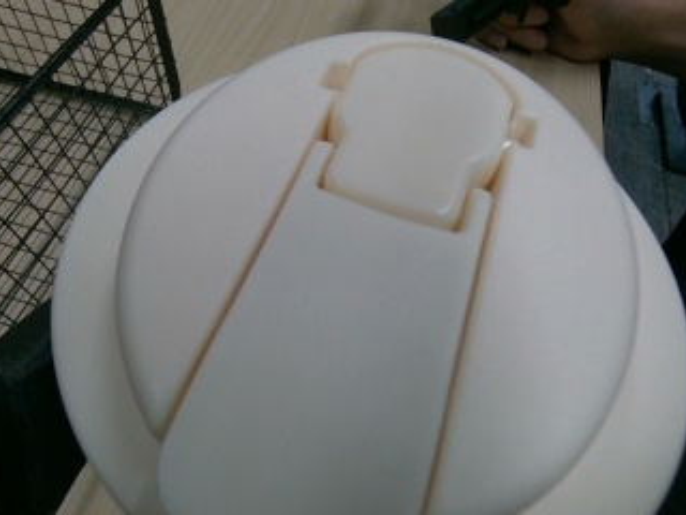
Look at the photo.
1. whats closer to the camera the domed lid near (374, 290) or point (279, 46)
the domed lid near (374, 290)
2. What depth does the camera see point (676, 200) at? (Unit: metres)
1.159 m
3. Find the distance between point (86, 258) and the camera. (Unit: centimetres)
6.3 cm
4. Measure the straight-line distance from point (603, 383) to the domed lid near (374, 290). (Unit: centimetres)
2.6 cm
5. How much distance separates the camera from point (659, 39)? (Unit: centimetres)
33.4 cm
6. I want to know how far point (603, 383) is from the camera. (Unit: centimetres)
5.2 cm
